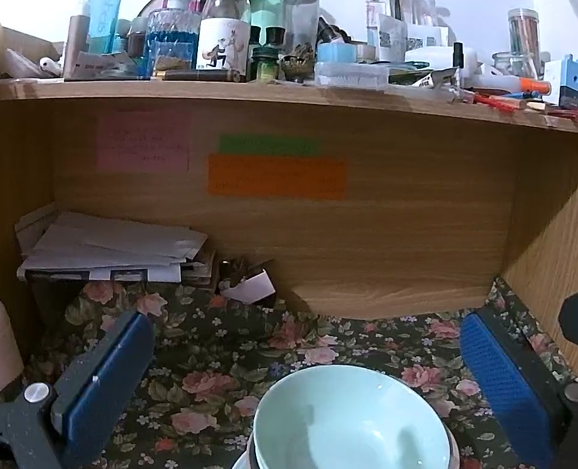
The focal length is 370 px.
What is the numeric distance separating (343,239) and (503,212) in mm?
306

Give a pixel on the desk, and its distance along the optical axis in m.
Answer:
(198, 397), 0.400 m

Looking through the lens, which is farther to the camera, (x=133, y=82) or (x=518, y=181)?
(x=518, y=181)

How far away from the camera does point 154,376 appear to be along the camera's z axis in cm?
42.0

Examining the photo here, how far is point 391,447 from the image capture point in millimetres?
266

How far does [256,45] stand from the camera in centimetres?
37.0

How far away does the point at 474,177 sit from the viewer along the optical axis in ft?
1.87

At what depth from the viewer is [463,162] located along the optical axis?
56.2 cm

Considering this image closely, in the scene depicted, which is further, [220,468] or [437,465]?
[220,468]

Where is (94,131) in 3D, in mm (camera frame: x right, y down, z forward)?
(-302, -153, 499)

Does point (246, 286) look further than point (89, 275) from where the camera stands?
Yes

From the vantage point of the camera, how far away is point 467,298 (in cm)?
63.6

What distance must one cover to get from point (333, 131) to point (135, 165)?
303 mm

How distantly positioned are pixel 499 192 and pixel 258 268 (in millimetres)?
436

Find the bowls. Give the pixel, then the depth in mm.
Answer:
(352, 440), 278 mm

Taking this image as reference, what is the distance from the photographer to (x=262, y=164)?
0.54 meters

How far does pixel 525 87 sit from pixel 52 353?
0.68 metres

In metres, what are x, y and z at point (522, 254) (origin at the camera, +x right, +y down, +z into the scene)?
(0.405, 0.042, 0.557)

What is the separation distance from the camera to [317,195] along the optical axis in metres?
0.56
